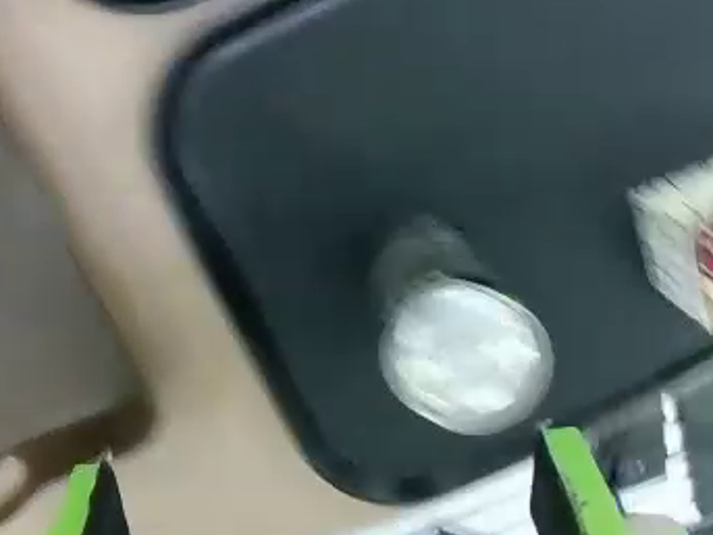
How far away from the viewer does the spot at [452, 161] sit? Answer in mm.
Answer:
353 mm
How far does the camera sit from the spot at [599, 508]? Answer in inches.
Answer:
4.3 in
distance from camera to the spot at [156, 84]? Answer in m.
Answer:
0.335 m
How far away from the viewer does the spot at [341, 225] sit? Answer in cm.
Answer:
35.9 cm
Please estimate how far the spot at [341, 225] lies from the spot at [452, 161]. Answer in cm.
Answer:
6.1 cm
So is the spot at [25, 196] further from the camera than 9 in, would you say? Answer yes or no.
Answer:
yes
